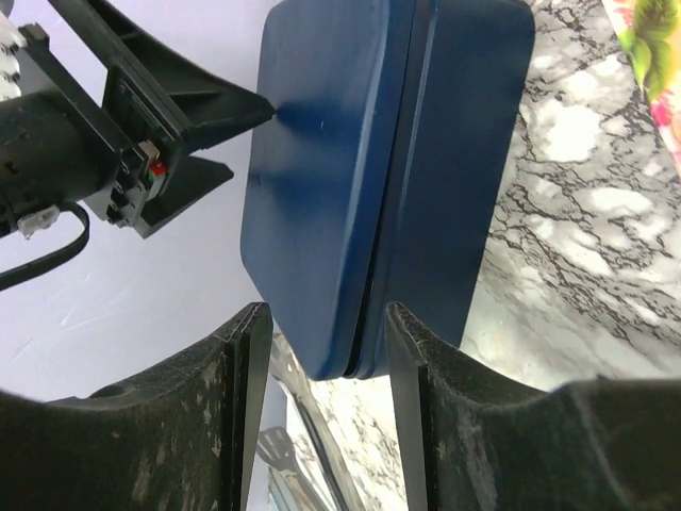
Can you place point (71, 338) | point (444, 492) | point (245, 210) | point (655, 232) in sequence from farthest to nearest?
point (71, 338) → point (245, 210) → point (655, 232) → point (444, 492)

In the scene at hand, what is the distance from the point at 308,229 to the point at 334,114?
5.7cm

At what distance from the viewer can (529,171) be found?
17.7cm

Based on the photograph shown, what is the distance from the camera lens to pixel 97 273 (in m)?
0.399

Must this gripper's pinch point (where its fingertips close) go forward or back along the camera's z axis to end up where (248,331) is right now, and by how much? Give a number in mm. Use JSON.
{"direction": "back", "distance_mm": 35}

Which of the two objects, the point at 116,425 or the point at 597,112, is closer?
the point at 116,425

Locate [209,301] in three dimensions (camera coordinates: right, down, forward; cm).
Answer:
(-14.7, 4.7, 45.3)

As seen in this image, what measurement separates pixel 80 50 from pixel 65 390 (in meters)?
0.319

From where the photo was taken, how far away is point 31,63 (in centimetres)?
19.7

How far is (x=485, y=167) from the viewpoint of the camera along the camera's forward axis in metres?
0.178

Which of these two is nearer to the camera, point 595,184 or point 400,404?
point 400,404

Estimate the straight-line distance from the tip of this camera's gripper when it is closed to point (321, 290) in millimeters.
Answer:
43

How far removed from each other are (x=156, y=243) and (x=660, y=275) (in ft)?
1.331

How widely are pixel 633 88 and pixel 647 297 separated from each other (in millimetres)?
70

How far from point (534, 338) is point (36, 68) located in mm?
262

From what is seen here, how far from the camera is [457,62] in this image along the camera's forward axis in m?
0.157

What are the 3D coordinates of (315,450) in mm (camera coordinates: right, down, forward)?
(-27, 184, 398)

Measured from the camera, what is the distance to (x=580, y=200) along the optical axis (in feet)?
0.517

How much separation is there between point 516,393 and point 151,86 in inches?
7.99

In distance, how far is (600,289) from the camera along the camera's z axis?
0.152 metres

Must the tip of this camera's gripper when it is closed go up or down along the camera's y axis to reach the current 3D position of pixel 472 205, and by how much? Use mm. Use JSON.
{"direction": "up", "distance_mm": 43}

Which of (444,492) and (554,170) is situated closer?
(444,492)

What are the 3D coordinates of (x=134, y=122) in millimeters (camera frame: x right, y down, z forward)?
(-106, -69, 209)

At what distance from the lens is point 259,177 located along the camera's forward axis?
29.0 cm

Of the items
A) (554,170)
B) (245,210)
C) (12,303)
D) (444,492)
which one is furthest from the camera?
(12,303)

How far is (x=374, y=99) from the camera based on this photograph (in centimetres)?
15.3

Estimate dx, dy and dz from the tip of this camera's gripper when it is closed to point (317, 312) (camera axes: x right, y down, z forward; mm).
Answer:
(-7, 6, 48)
